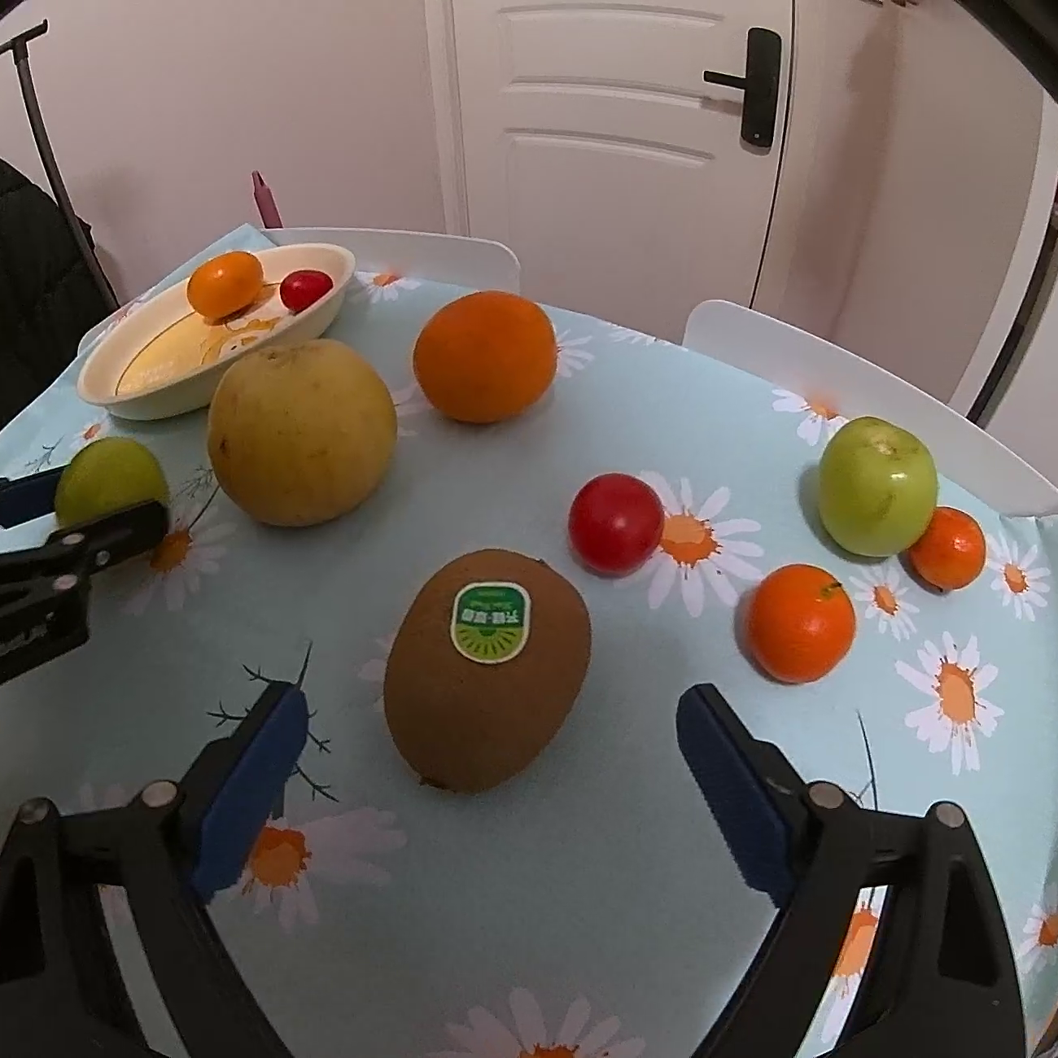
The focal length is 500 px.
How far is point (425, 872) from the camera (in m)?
0.11
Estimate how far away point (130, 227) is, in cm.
51.1
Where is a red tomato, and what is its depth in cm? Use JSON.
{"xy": [614, 523], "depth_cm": 14.7}
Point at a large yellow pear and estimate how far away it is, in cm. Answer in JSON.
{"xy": [300, 432], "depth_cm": 14.5}
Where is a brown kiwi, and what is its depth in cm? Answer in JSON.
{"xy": [487, 668], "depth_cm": 10.8}
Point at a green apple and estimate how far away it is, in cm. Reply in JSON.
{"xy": [875, 485], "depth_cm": 13.5}
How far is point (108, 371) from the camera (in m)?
0.25
